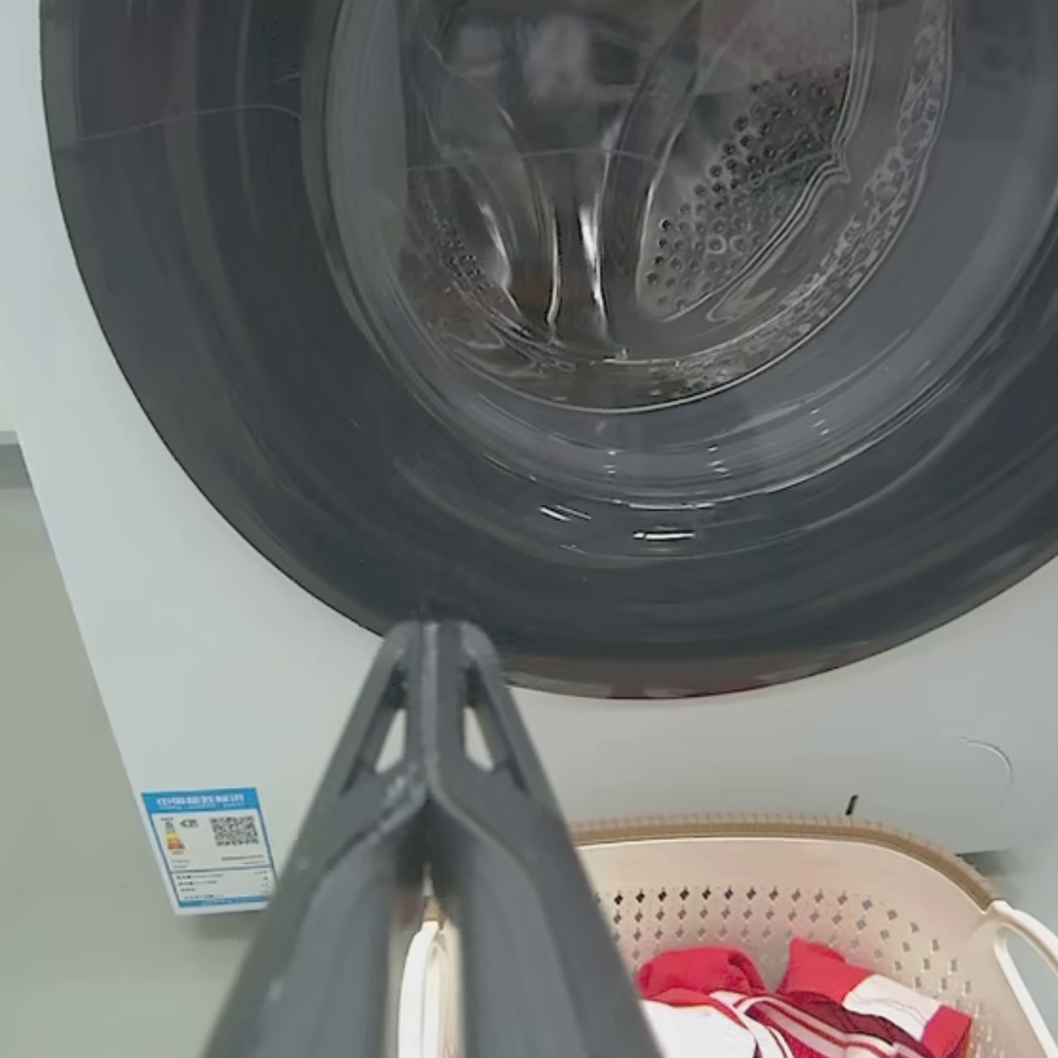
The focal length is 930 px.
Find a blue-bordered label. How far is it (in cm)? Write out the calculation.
Pixel: (204, 821)
Opposite edges: (160, 858), (266, 837)
Size in pixels = √((266 - 160)² + (858 - 837)²) = 108 px
Physical size ≈ 7.3 cm
Depth = focal length · physical size / size in pixels = 930 · 7.3 / 108 = 62.9 cm
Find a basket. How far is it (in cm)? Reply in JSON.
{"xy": [745, 882], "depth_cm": 52.4}
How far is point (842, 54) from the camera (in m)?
0.373
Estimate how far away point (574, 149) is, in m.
0.400
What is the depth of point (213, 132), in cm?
34.3
